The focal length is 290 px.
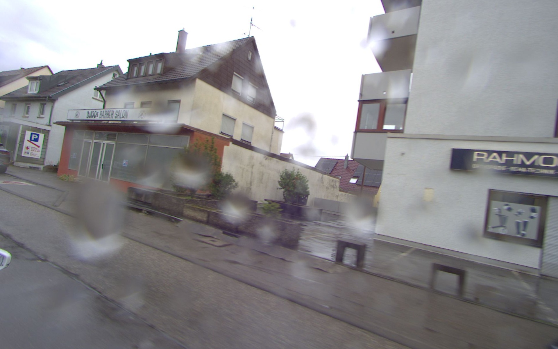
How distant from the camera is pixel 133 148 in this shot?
1455 cm

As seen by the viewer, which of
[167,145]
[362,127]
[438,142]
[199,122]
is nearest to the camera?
[438,142]

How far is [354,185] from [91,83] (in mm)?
34673

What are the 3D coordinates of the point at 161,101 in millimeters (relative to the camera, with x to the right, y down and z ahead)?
(-7069, -4629, 17041)

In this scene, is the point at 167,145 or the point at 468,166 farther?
the point at 167,145

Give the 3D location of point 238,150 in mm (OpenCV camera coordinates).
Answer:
(-2105, -1560, 14564)

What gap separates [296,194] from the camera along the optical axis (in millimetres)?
15788

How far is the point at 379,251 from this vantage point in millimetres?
9692

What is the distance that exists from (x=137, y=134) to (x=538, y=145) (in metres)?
15.8

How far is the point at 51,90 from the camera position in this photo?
85.9 ft

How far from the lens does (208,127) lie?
16616 millimetres

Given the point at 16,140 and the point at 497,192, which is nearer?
the point at 497,192

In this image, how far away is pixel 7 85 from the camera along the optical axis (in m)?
33.6

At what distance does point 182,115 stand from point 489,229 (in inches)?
575

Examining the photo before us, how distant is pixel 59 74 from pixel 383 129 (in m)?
36.4

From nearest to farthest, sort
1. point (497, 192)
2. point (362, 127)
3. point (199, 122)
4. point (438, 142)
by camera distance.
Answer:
1. point (497, 192)
2. point (438, 142)
3. point (362, 127)
4. point (199, 122)

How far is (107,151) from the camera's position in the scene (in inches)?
624

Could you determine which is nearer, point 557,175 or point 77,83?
point 557,175

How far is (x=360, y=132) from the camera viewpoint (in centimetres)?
1342

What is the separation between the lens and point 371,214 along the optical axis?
63.8 ft

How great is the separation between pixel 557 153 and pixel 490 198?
1864 millimetres

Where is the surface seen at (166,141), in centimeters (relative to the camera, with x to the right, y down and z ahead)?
(-523, -180, 1317)

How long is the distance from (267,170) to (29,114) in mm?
24978
